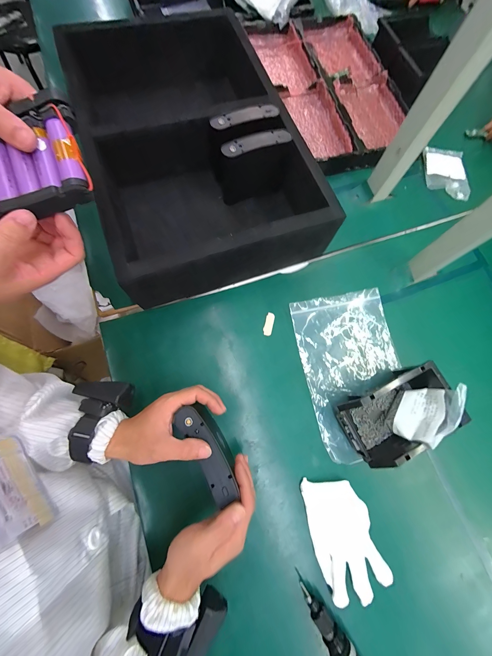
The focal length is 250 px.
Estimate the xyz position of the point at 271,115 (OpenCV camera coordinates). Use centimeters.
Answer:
(4.5, -37.2, 43.3)

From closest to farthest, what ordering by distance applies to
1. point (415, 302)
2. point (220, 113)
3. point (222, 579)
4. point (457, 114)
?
1. point (222, 579)
2. point (220, 113)
3. point (415, 302)
4. point (457, 114)

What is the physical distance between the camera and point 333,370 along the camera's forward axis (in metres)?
0.441

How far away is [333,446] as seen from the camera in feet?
1.331

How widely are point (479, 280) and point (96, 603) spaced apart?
77.9 cm

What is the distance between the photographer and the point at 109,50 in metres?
0.506

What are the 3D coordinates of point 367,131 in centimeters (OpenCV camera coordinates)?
(29.0, -46.9, 59.2)

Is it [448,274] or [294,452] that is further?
[448,274]

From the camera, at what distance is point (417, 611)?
0.365 m

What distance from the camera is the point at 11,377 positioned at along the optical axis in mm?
311

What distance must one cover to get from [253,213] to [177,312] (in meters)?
0.248

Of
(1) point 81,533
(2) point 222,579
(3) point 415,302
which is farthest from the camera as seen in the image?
(3) point 415,302

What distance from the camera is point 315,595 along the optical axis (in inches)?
13.86

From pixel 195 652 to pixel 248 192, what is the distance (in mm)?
674

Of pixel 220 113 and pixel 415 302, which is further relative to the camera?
pixel 415 302

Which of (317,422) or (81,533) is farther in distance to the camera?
(317,422)

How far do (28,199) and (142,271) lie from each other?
0.432 feet

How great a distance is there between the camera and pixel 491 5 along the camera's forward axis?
0.281 m

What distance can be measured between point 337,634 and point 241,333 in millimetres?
432

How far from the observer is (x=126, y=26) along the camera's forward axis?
49.3 cm

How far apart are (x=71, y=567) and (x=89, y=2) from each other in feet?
4.312

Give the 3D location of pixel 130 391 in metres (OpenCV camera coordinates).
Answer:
(-0.152, 0.084, 0.327)

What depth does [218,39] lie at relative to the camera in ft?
1.759
